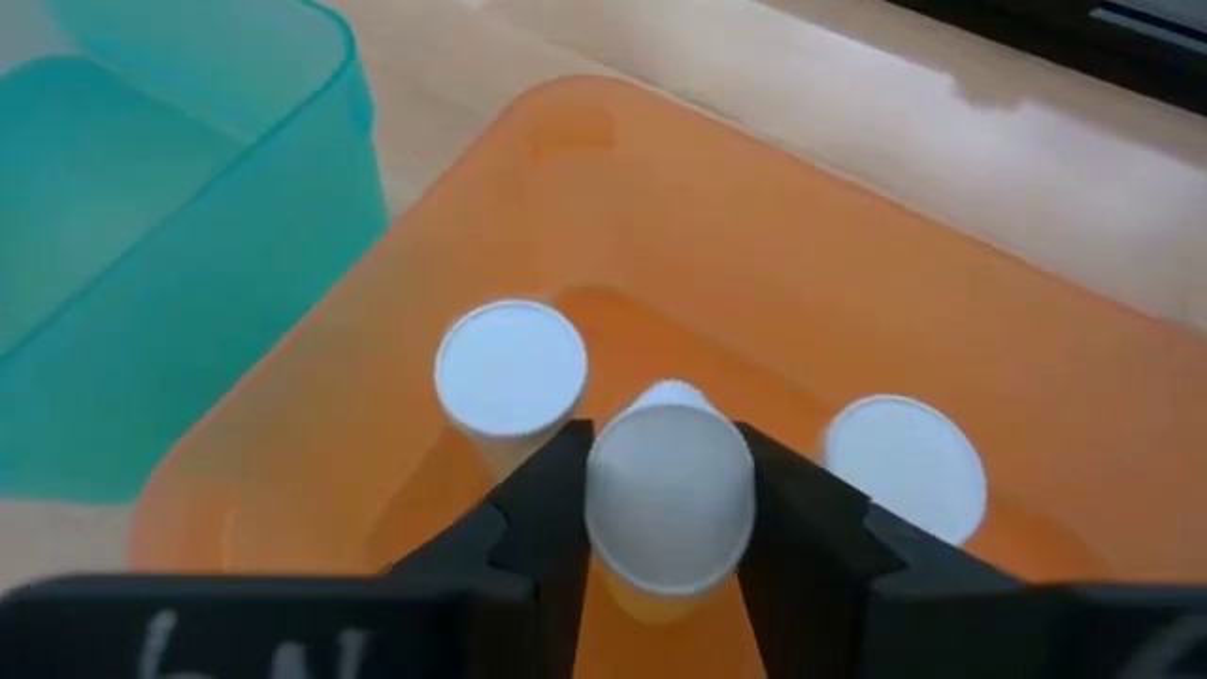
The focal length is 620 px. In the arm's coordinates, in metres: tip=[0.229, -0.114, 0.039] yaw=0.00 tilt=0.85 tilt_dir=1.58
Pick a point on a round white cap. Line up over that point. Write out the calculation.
Round white cap: pixel (513, 349)
Spot straight below the gripper: (658, 445)
Error right in the image ~ -0.025 m
Error up in the image ~ 0.013 m
Image right, in the arm's axes = (cos(yaw), sin(yaw)) = (cos(0.00), sin(0.00)) = (1.000, 0.000)
Image up, in the arm's axes = (-sin(yaw), cos(yaw)) = (0.000, 1.000)
Move = error right * image right + error up * image up = -0.025 * (1.000, 0.000) + 0.013 * (0.000, 1.000) = (-0.025, 0.013) m
New position = tip + move = (0.229, -0.114) + (-0.025, 0.013) = (0.204, -0.101) m
Length of the move = sqrt((-0.025)**2 + 0.013**2) = 0.028 m
Lined up before the move (within 0.02 m)? 0.028 >= 0.02, so no
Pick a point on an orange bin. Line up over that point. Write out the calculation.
Orange bin: pixel (744, 276)
Spot straight below the gripper: (658, 445)
Error right in the image ~ 0.027 m
Error up in the image ~ 0.057 m
Image right, in the arm's axes = (cos(yaw), sin(yaw)) = (cos(0.00), sin(0.00)) = (1.000, 0.000)
Image up, in the arm's axes = (-sin(yaw), cos(yaw)) = (0.000, 1.000)
Move = error right * image right + error up * image up = 0.027 * (1.000, 0.000) + 0.057 * (0.000, 1.000) = (0.027, 0.057) m
New position = tip + move = (0.229, -0.114) + (0.027, 0.057) = (0.256, -0.057) m
Length of the move = sqrt(0.027**2 + 0.057**2) = 0.063 m
Lined up before the move (within 0.02 m)? 0.063 >= 0.02, so no
